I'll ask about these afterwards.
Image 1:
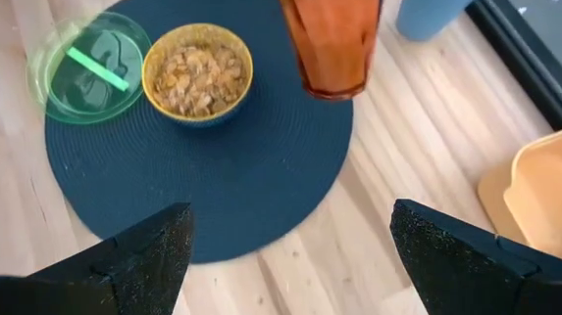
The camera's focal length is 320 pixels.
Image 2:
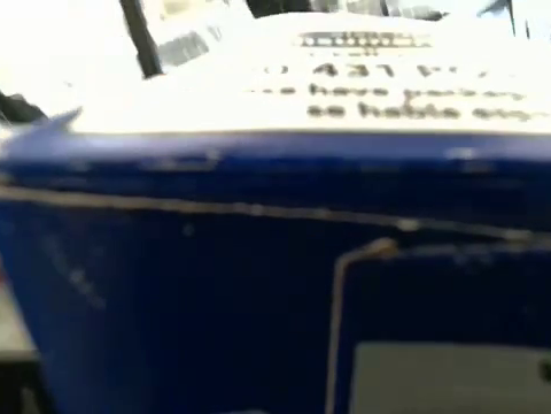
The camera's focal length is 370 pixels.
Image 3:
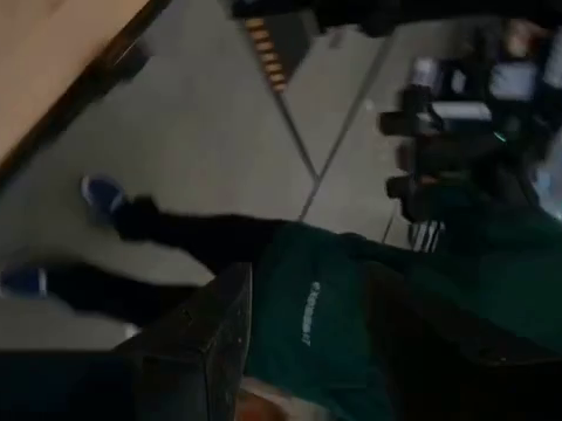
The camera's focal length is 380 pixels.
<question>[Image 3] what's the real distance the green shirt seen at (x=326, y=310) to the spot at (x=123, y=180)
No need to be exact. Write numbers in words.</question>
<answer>one hundred five centimetres</answer>
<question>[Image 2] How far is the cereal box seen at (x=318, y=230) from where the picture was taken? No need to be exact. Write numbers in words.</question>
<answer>four centimetres</answer>
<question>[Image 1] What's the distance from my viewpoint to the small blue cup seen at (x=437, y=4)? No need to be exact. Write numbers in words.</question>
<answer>thirty-six centimetres</answer>
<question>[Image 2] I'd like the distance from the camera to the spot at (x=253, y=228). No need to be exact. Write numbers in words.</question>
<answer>four centimetres</answer>
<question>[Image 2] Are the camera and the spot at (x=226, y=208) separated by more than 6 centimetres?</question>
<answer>no</answer>
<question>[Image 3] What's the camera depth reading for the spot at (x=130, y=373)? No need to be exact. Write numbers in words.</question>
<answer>four centimetres</answer>
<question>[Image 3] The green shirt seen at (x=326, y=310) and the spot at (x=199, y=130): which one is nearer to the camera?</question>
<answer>the green shirt seen at (x=326, y=310)</answer>
